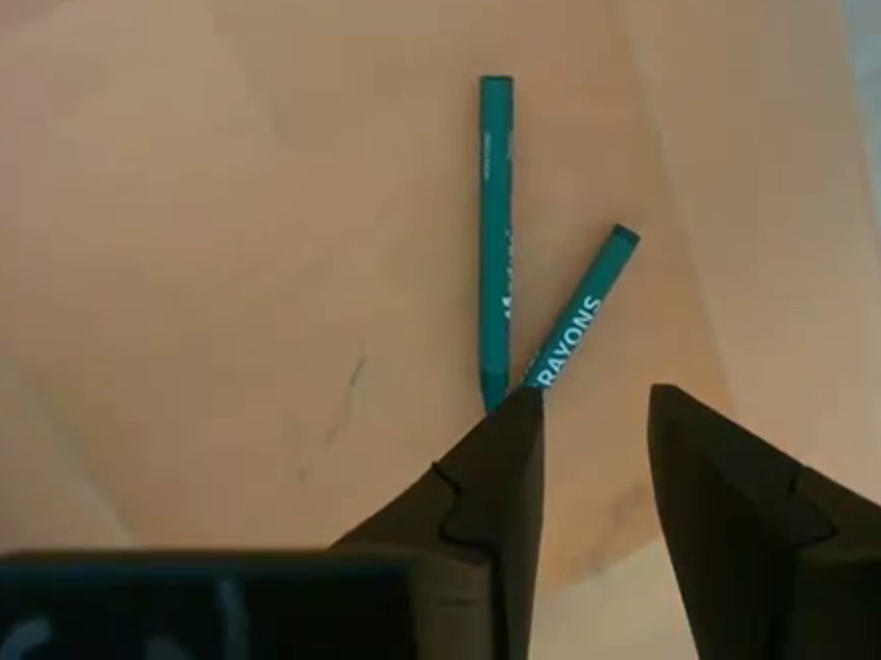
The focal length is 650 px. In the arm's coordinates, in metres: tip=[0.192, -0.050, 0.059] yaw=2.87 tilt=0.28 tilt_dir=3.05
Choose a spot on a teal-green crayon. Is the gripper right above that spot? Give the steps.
Teal-green crayon: at (580, 311)
Where the gripper would land: (510, 308)
Error right in the image: about 0.019 m
Error up in the image: about -0.002 m
Image right, in the arm's axes = (cos(yaw), sin(yaw)) = (cos(2.87), sin(2.87)) = (-0.963, 0.268)
Image up, in the arm's axes = (-sin(yaw), cos(yaw)) = (-0.268, -0.963)
Move = error right * image right + error up * image up = 0.019 * (-0.963, 0.268) + (-0.002) * (-0.268, -0.963) = (-0.018, 0.007) m
New position = tip + move = (0.192, -0.050) + (-0.018, 0.007) = (0.174, -0.043) m
Distance to move = sqrt((-0.018)^2 + 0.007^2) = 0.019 m
Lined up (within 0.02 m)? 0.019 < 0.02, so yes
